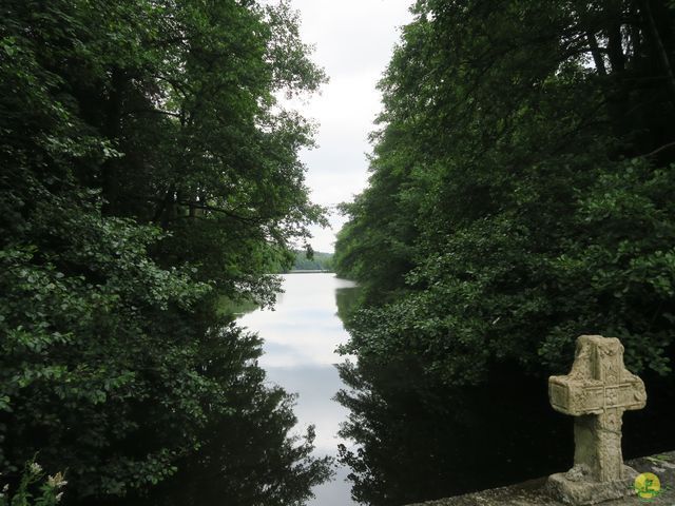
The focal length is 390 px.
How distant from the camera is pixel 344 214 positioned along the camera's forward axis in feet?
75.7

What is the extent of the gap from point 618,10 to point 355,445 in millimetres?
10060

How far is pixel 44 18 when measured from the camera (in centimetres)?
429

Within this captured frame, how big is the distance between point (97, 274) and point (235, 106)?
6.80 m

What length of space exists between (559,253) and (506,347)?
70.4 inches

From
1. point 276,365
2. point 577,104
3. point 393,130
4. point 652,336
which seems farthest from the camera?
point 393,130

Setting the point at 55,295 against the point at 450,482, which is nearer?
the point at 55,295

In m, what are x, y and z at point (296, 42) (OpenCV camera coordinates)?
(-1.35, -6.98, 12.91)

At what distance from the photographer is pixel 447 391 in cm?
1095

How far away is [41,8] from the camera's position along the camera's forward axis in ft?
14.7

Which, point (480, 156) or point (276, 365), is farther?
point (276, 365)

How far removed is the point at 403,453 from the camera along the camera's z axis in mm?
7965

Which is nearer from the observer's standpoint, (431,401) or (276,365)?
(431,401)

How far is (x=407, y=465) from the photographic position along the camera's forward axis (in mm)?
7535

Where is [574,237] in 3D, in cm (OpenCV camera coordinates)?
(385, -25, 633)

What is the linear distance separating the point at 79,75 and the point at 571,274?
818cm

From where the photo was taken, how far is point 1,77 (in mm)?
3840

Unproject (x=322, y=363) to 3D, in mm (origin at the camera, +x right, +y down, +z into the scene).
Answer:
(-605, 4358, 15391)

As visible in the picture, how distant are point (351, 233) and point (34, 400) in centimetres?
2095

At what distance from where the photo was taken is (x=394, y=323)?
7422mm

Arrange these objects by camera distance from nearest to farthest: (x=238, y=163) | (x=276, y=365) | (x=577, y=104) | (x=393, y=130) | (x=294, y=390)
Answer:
1. (x=577, y=104)
2. (x=238, y=163)
3. (x=294, y=390)
4. (x=276, y=365)
5. (x=393, y=130)

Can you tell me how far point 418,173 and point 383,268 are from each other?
5.20 m

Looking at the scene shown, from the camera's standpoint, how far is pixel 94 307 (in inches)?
164
